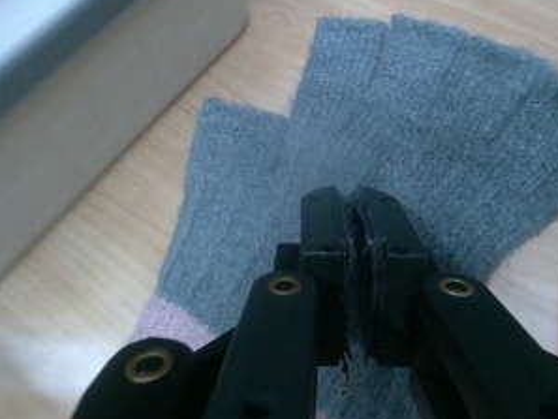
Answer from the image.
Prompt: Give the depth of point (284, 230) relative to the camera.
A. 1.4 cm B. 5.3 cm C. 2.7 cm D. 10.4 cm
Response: D

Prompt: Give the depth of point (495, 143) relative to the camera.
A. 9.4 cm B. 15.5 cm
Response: A

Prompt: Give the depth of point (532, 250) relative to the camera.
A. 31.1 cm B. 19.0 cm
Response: B

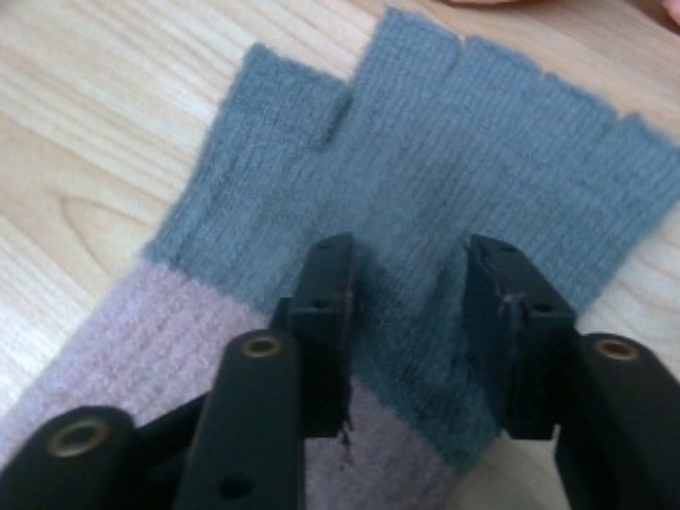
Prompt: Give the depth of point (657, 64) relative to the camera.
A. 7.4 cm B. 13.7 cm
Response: B

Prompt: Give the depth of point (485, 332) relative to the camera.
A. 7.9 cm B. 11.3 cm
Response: A

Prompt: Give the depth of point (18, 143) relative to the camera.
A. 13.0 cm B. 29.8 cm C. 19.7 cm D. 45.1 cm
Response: A

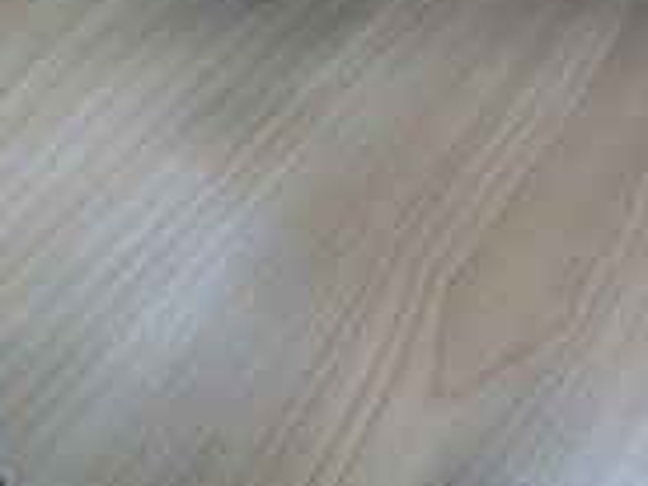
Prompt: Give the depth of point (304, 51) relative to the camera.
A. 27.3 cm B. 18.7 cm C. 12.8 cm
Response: B

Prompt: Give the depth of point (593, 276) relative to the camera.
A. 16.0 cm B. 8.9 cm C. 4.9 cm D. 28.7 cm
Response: A

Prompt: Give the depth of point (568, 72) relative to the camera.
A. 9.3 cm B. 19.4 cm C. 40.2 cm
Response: B

